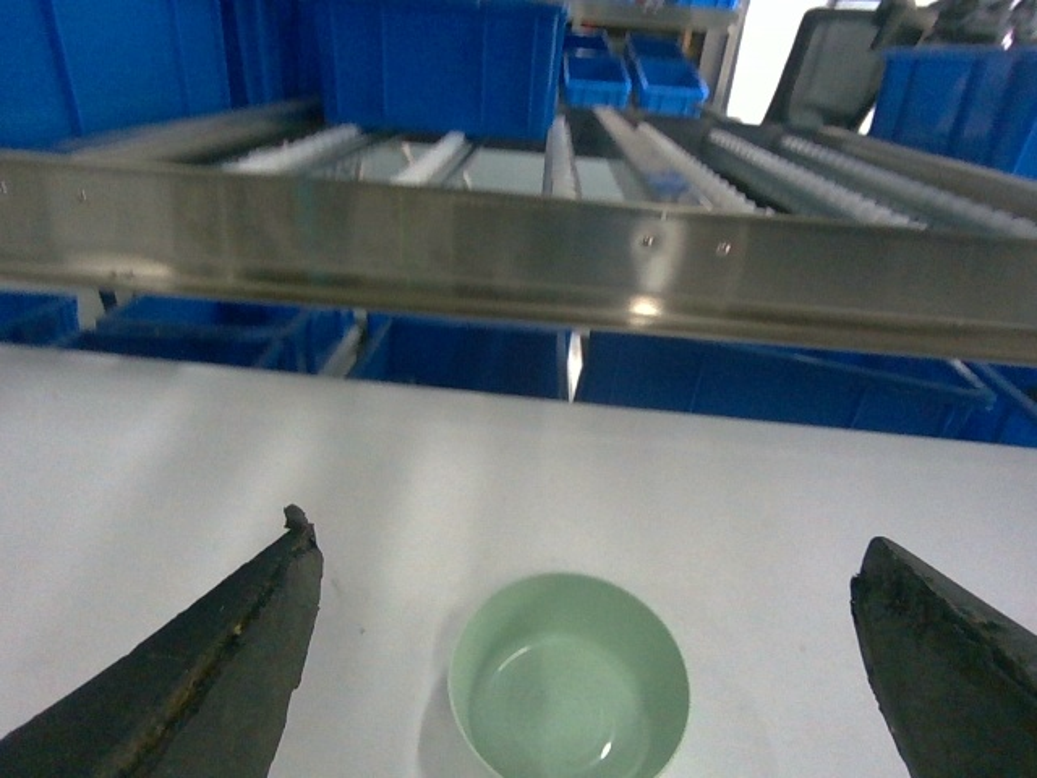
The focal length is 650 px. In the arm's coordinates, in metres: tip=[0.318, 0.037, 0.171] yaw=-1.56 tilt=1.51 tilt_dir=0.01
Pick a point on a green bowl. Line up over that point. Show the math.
Green bowl: at (569, 679)
Going straight down, the gripper lands: below the image
Offset right in the image: about 0.022 m
Offset up in the image: about 0.143 m
Image right, in the arm's axes = (cos(yaw), sin(yaw)) = (cos(-1.56), sin(-1.56)) = (0.011, -1.000)
Image up, in the arm's axes = (-sin(yaw), cos(yaw)) = (1.000, 0.011)
Move = offset right * image right + offset up * image up = 0.022 * (0.011, -1.000) + 0.143 * (1.000, 0.011) = (0.143, -0.020) m
Goal = tip + move = (0.318, 0.037) + (0.143, -0.020) = (0.461, 0.017) m
Length of the move = sqrt(0.143^2 + (-0.020)^2) = 0.144 m
Lined up to begin with (within 0.02 m)? 0.144 >= 0.02, so no
